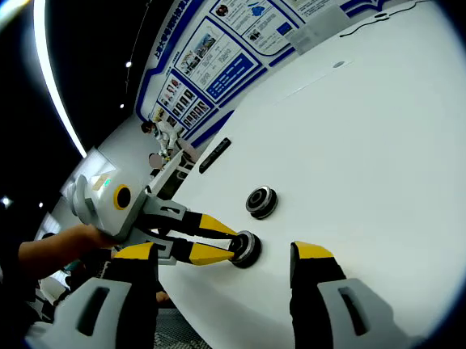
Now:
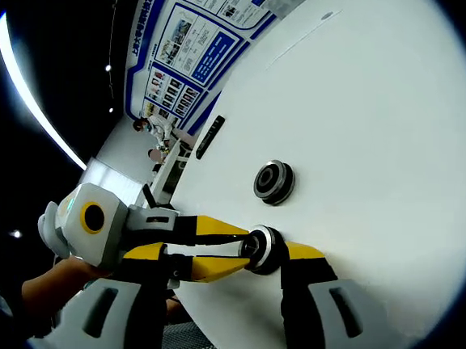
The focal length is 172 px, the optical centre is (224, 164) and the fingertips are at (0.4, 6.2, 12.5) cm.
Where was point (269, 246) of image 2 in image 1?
[249, 247]
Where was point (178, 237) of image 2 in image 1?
[183, 226]
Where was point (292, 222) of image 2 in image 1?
[270, 232]
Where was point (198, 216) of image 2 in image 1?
[203, 214]
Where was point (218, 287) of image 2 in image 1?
[203, 273]
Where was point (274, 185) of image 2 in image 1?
[261, 204]
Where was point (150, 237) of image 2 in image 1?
[161, 222]
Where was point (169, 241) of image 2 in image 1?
[175, 228]
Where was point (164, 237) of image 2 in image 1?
[172, 225]
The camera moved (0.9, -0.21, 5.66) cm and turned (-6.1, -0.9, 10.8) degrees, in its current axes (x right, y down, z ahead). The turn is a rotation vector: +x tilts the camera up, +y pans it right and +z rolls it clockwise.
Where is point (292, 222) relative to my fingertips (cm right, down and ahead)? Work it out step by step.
Match in image 1: (270, 232)
Lens distortion: small
Without the rotation = (270, 232) rotated by (6.1, 0.9, -10.8) degrees = (281, 202)
Disparity in y = 202 - 222 = -20 px
Pixels from centre = 202 - 164 = 38 px
Depth = (focal length * move down - pixels from centre * move ahead) / disparity = (172 * (-0.21) - 38 * 5.66) / (-20) = (-36.12 - 215.08) / (-20) = -251.2 / (-20) = 12.6 cm
Right of the camera: about 5.5 cm
Down from the camera: about 4.7 cm
Offset = (right, down, depth) - fingertips = (5.5, 4.7, 12.6) - (0.4, 6.2, 12.5) = (5.1, -1.5, 0.1) cm
Between the fingers? no
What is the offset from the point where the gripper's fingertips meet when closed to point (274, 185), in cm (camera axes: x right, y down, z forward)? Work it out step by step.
Match in image 1: (261, 204)
Lens distortion: small
Without the rotation = (261, 204) rotated by (6.1, 0.9, -10.8) degrees = (268, 178)
Disparity in y = 178 - 185 = -7 px, too small to triangulate
Estimated depth: about 15.1 cm
Right of the camera: about 4.6 cm
Down from the camera: about 1.9 cm
Offset = (right, down, depth) - fingertips = (4.6, 1.9, 15.1) - (0.4, 6.2, 12.5) = (4.2, -4.3, 2.6) cm
Between the fingers? no
